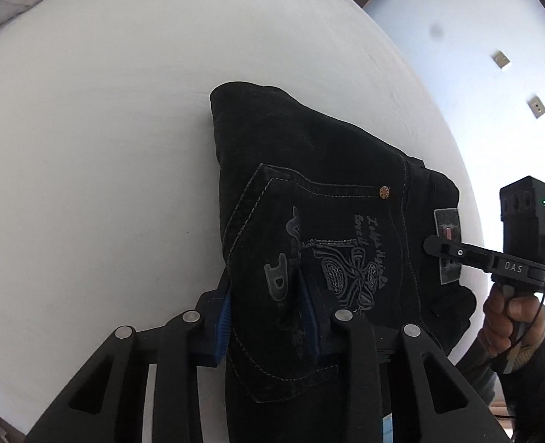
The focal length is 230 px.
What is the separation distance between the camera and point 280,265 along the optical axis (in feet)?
0.35

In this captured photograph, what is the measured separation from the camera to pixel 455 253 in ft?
0.61

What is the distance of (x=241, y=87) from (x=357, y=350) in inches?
6.56

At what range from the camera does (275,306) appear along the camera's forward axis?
4.06 inches

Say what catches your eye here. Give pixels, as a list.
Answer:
- white mattress [105, 158]

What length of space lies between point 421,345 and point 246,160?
0.385ft

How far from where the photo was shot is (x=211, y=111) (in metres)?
0.16

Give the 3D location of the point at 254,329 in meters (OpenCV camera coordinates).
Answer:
(-0.008, 0.051, 0.101)

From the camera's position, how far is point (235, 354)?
99 mm

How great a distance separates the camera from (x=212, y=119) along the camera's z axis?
0.528 feet

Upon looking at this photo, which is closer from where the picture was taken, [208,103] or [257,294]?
[257,294]

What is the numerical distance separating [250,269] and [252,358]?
0.146 feet

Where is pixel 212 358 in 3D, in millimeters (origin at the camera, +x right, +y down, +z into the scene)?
(-20, 45, 65)

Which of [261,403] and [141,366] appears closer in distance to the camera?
[141,366]

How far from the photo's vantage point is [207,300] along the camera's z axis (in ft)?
0.30

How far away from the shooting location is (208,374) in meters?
0.11

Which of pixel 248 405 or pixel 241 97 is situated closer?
pixel 248 405

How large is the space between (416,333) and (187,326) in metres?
0.08
